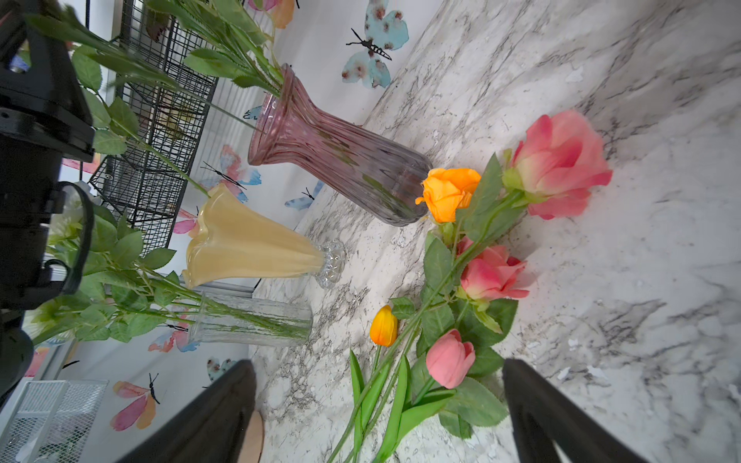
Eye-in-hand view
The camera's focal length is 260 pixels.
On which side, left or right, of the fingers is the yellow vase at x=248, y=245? left
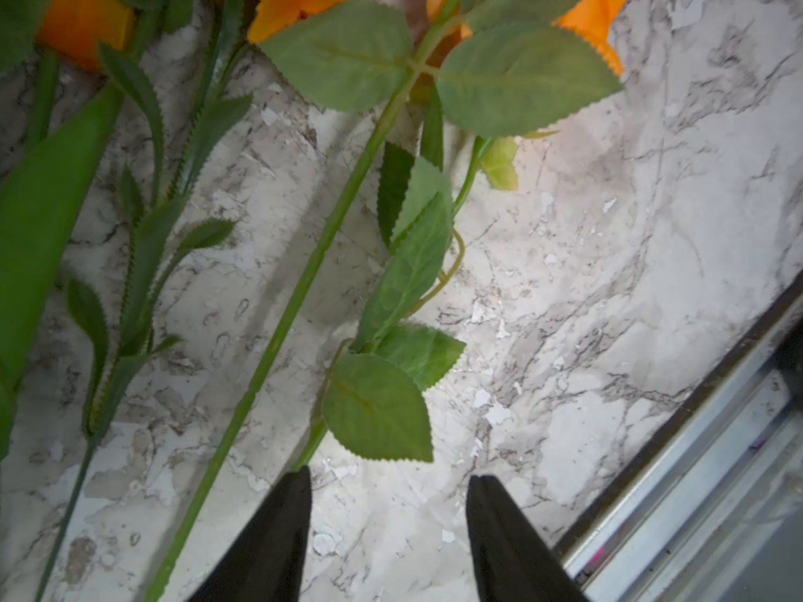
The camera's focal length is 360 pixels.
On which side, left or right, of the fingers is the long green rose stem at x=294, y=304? left
